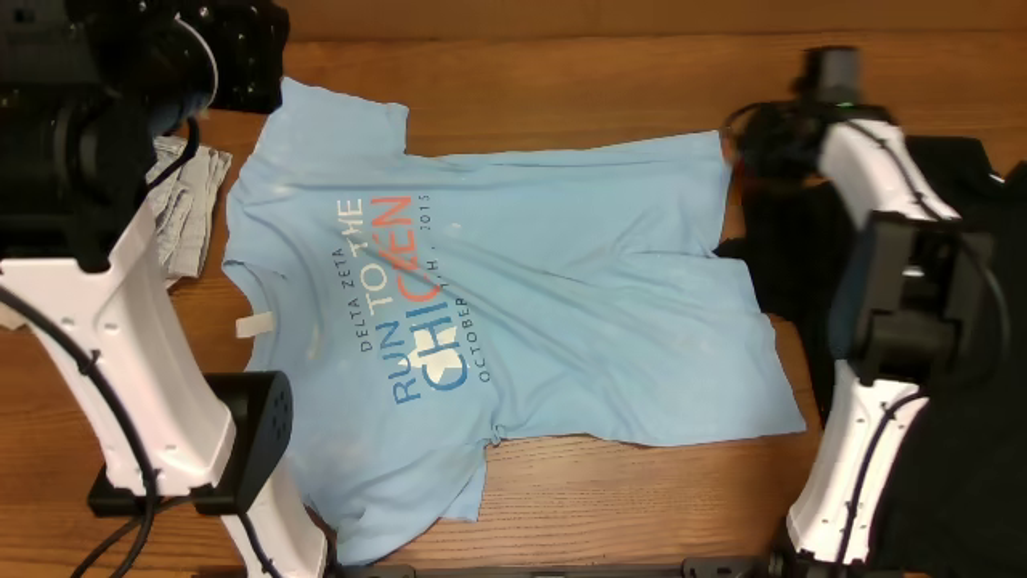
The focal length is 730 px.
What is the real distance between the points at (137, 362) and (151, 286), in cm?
3.9
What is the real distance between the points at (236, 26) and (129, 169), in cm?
14.0
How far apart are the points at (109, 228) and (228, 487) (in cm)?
18.7
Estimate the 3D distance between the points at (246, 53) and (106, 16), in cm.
10.0
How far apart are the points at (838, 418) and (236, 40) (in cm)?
55.5
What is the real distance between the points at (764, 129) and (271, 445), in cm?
69.5
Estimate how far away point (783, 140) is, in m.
0.865
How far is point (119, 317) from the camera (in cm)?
34.6
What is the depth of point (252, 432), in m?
0.472
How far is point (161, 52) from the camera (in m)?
0.389
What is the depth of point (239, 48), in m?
0.435
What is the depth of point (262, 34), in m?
0.428
